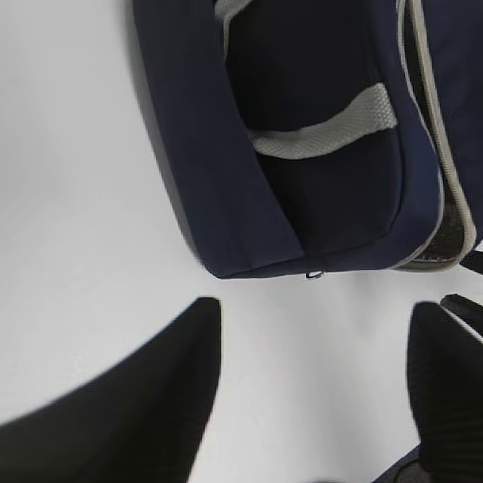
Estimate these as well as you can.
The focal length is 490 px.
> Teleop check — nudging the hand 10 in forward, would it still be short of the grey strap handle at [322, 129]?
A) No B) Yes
A
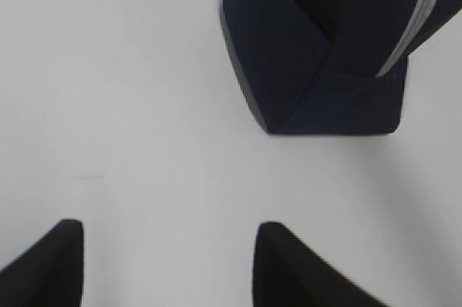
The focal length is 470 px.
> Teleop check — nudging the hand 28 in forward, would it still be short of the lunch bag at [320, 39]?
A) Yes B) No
B
